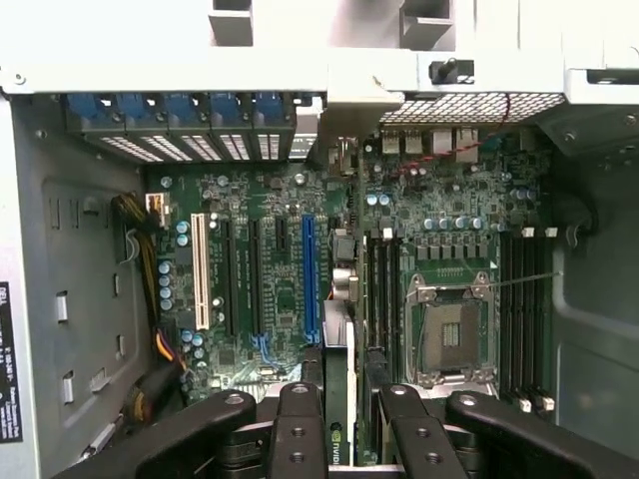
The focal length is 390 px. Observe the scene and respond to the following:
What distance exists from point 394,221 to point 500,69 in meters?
0.16

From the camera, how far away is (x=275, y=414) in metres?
0.10

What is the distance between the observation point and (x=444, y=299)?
323mm

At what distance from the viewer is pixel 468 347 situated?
1.074 ft

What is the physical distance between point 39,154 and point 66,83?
0.123 feet

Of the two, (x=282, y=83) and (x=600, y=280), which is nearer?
(x=282, y=83)

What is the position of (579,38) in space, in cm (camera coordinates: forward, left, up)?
(34.6, -23.2, 18.3)

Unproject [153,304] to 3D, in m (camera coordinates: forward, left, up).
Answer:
(0.294, 0.124, -0.045)

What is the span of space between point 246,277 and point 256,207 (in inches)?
2.19

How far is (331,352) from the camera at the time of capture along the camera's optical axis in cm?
13.5

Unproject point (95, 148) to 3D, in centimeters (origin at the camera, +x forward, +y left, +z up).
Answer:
(21.8, 12.5, 5.4)

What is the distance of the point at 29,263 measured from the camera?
6.19 inches

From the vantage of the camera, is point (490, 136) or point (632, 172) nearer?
point (632, 172)

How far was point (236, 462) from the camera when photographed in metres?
0.09

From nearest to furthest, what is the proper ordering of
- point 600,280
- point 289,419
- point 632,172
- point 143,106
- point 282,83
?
point 289,419 < point 282,83 < point 143,106 < point 632,172 < point 600,280

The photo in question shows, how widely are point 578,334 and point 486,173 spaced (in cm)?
14.9

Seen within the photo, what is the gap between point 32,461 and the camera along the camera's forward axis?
0.16m

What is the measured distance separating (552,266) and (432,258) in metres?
0.11

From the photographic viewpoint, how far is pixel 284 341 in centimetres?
31.2

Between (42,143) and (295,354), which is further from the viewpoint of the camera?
(295,354)

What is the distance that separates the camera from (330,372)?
13.3cm

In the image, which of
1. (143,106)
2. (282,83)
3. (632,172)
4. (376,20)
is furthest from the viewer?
(376,20)

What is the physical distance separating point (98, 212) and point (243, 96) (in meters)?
0.11
